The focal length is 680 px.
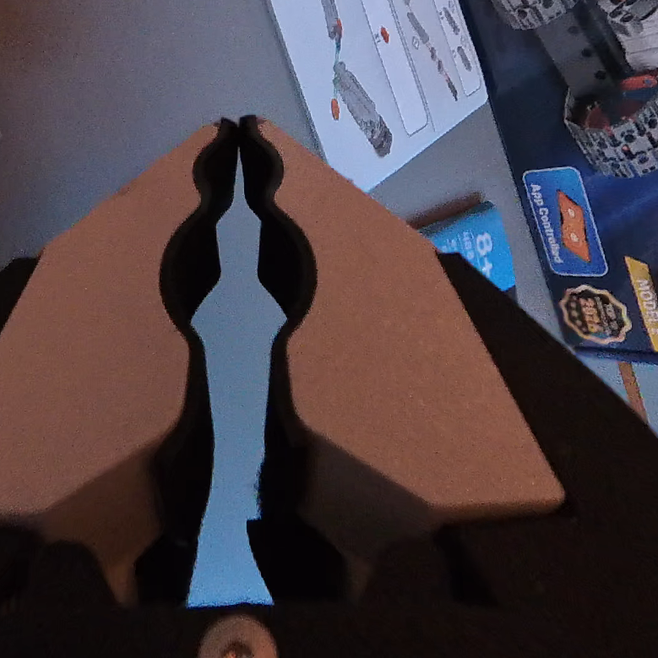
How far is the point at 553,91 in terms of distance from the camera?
0.933 ft

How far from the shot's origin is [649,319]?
0.321m

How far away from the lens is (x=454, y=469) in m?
0.074

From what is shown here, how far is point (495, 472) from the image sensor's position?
0.074 meters

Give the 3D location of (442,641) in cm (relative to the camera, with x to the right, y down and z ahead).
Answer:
(0.8, 2.2, 5.9)

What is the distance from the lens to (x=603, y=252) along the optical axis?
0.315 m

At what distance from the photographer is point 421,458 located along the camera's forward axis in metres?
0.075

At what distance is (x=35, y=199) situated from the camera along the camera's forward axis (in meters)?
0.139

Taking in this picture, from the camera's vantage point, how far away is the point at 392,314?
9.0cm

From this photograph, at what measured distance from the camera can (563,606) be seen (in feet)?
0.217
